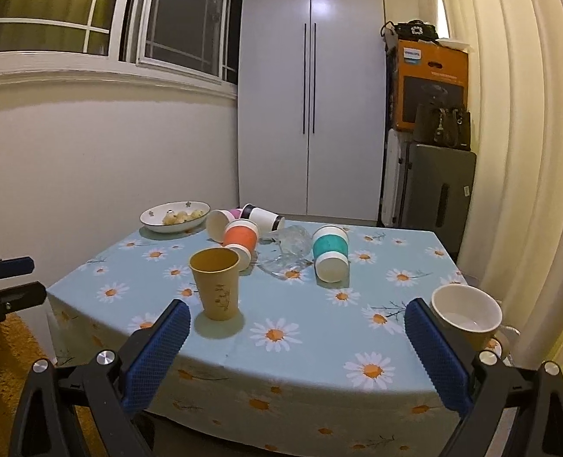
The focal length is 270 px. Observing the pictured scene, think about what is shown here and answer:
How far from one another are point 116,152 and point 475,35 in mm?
1841

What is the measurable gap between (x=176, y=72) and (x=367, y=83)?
1162 mm

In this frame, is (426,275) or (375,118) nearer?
(426,275)

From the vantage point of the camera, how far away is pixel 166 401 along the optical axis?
36.0 cm

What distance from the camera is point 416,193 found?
1.193 meters

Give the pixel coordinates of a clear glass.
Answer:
[288, 248]

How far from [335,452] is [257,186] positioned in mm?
1768

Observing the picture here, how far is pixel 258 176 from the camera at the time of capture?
190.1cm

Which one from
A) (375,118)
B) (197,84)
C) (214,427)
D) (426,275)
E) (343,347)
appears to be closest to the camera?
(343,347)

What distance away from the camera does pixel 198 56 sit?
4.211 ft

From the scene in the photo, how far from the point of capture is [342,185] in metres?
1.778

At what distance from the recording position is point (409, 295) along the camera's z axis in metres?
0.399

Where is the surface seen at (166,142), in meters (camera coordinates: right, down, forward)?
(-0.546, -0.402, 1.131)

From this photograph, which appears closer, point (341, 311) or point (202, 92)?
point (341, 311)

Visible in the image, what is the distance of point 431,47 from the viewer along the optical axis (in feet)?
3.449

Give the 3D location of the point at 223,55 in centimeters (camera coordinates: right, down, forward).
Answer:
(-40.5, -115.1, 149.1)

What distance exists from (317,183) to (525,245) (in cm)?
136.3

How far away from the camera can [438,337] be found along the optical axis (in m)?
0.077

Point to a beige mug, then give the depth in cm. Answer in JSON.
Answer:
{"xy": [468, 318], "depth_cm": 27.8}
